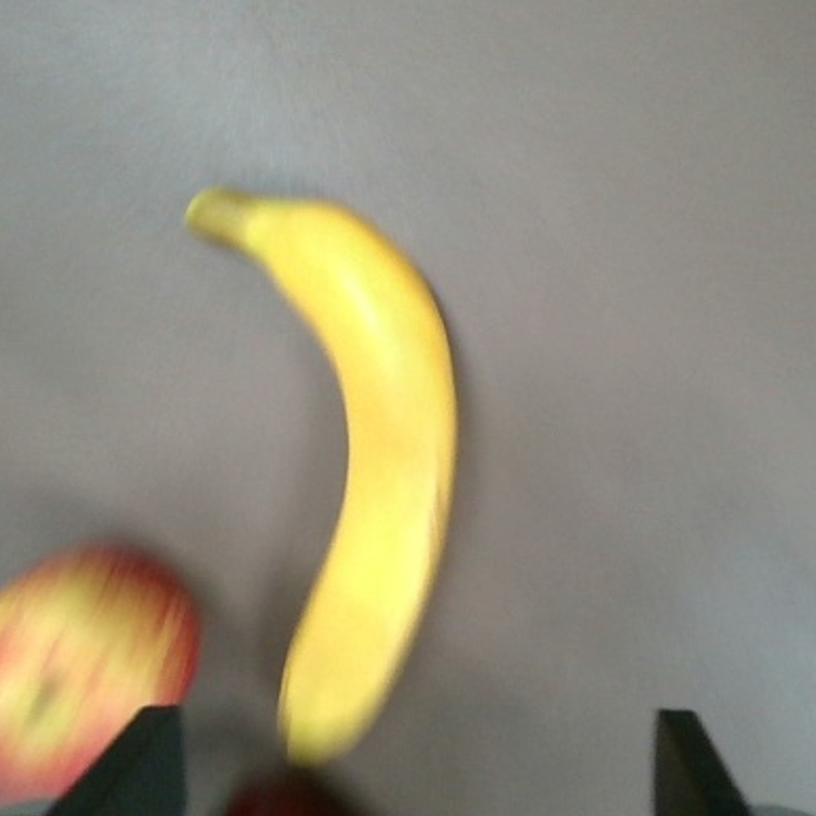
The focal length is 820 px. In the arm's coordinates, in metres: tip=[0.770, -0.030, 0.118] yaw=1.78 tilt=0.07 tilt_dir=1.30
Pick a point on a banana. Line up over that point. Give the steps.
Banana: pixel (383, 436)
Spot straight below the gripper: (418, 603)
Offset right in the image ≈ -0.009 m
Offset up in the image ≈ 0.054 m
Image right, in the arm's axes = (cos(yaw), sin(yaw)) = (cos(1.78), sin(1.78)) = (-0.208, 0.978)
Image up, in the arm's axes = (-sin(yaw), cos(yaw)) = (-0.978, -0.208)
Move = offset right * image right + offset up * image up = -0.009 * (-0.208, 0.978) + 0.054 * (-0.978, -0.208) = (-0.051, -0.020) m
New position = tip + move = (0.770, -0.030) + (-0.051, -0.020) = (0.719, -0.050) m
Distance to move = sqrt((-0.051)^2 + (-0.020)^2) = 0.055 m
Already lined up (within 0.02 m)? 0.055 >= 0.02, so no
